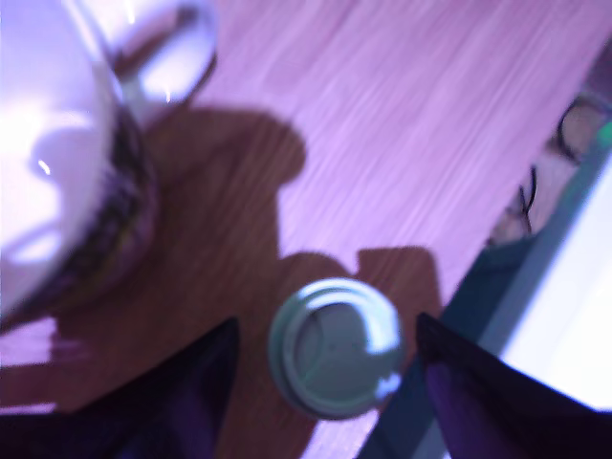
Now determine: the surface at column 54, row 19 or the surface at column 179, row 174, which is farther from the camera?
The surface at column 179, row 174.

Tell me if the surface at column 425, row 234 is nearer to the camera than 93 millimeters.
No.

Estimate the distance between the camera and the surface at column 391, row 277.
157 millimeters.

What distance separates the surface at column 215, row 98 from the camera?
155 millimeters.

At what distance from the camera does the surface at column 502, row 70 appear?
172 millimeters.

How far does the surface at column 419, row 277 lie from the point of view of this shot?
158 millimeters.

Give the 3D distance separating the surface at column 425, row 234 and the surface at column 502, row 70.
74 millimeters.

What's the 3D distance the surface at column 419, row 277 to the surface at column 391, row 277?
11 millimeters.

